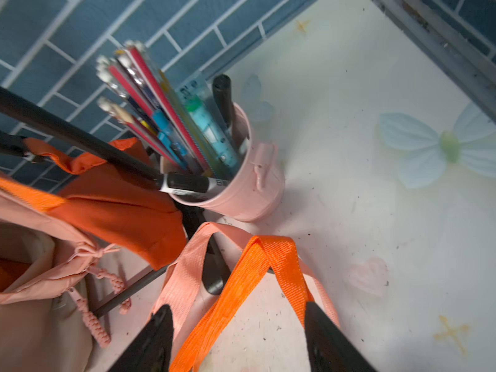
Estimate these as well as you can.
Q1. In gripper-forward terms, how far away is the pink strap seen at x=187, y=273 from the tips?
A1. 10.7cm

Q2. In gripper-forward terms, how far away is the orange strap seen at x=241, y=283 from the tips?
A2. 7.8cm

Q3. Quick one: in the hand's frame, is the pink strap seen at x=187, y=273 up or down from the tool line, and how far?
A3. down 9.0cm

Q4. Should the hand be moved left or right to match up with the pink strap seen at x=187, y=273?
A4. left

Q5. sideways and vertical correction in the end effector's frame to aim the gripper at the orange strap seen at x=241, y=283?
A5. right 0.7cm / down 7.1cm

